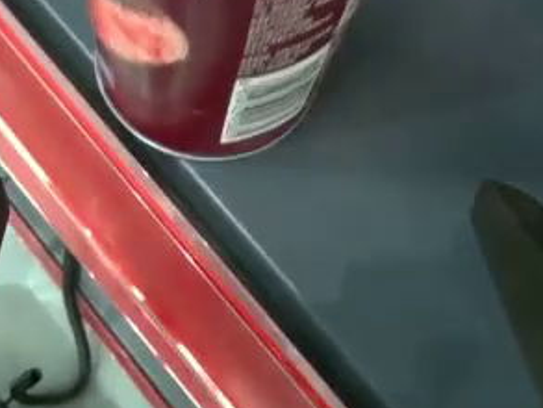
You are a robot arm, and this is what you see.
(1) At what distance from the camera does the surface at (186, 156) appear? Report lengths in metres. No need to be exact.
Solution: 0.16 m
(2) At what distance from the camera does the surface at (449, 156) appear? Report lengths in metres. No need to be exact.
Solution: 0.18 m
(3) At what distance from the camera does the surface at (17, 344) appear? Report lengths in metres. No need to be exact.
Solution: 0.98 m
